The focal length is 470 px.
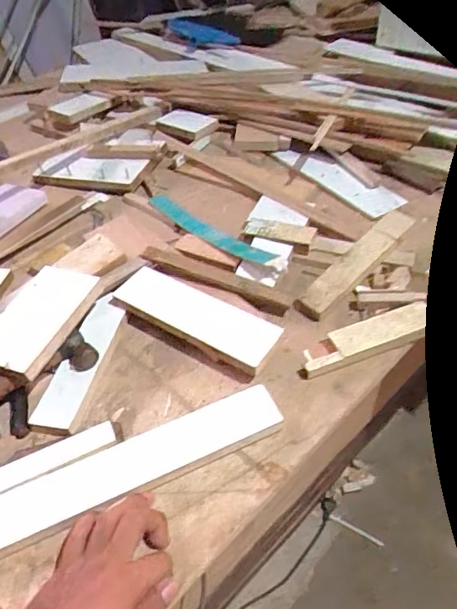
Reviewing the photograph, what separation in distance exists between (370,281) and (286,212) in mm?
170

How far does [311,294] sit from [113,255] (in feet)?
0.870

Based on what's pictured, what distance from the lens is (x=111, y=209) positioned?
0.773 metres

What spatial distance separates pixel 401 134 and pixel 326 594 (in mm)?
926

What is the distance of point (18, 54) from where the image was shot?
2.192 metres

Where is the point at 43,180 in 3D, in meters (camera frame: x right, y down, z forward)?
(-0.332, -0.222, 0.844)

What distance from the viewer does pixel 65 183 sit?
0.817 m

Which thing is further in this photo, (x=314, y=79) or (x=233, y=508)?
(x=314, y=79)

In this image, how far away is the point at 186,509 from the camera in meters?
0.438

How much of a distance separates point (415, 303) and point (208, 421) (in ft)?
0.940

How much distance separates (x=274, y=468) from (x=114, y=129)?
27.34 inches

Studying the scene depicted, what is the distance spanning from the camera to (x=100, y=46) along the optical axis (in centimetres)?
129.4

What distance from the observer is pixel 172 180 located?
0.835m

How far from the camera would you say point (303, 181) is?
0.788 meters

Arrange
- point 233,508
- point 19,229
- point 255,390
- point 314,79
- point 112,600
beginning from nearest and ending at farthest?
point 112,600
point 233,508
point 255,390
point 19,229
point 314,79

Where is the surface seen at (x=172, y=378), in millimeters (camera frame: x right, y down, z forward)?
(-65, 85, 544)

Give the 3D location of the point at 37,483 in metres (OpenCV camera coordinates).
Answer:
(-0.180, 0.168, 0.444)

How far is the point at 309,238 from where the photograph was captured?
651 millimetres

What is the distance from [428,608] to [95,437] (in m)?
0.888

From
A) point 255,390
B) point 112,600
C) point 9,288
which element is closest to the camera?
point 112,600

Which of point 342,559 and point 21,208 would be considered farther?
point 342,559

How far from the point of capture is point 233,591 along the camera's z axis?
0.959 m

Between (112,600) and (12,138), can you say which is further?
(12,138)
